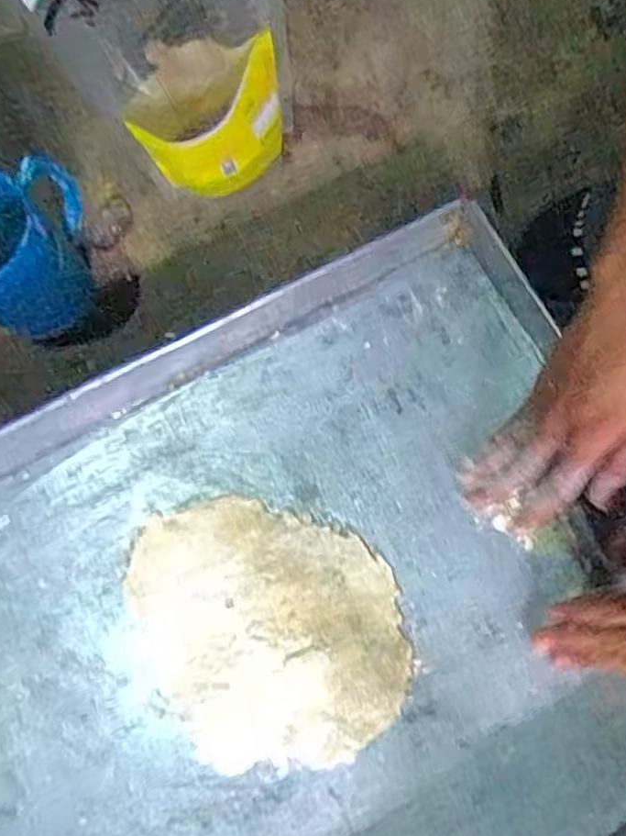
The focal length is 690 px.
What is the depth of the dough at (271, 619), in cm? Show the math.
Opposite edges: (134, 638), (410, 638)
Actual size: about 18.5 cm
Size in the image = 410 - 134 = 276 px
Distance = focal length * actual size / size in the image = 690 * 18.5 / 276 = 46.2 cm
